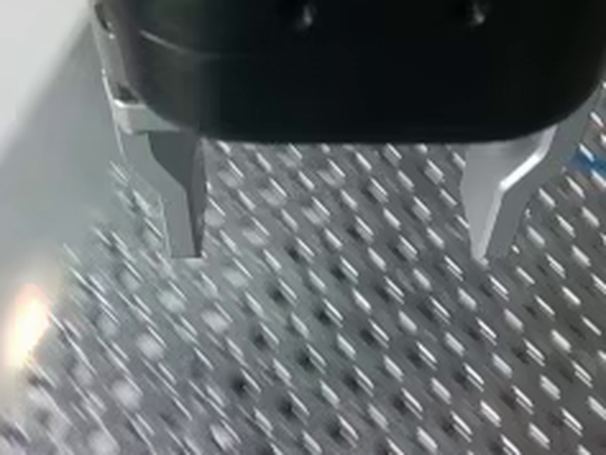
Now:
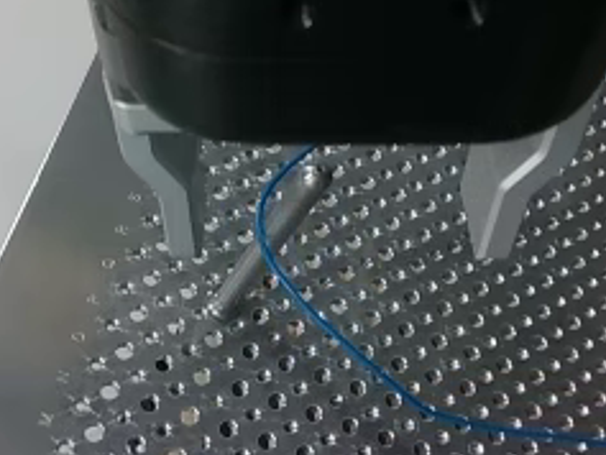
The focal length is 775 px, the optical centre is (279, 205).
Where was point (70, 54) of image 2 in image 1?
out of view
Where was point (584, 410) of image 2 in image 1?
out of view
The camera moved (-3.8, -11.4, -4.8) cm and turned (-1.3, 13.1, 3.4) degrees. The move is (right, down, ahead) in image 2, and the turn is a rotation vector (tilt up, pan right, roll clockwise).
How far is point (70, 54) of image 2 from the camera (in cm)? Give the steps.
Match in image 1: out of view, so can't triangulate
Depth by eye: about 44.1 cm
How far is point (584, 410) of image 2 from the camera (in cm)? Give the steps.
Match in image 1: out of view, so can't triangulate
Depth by eye: about 43.8 cm
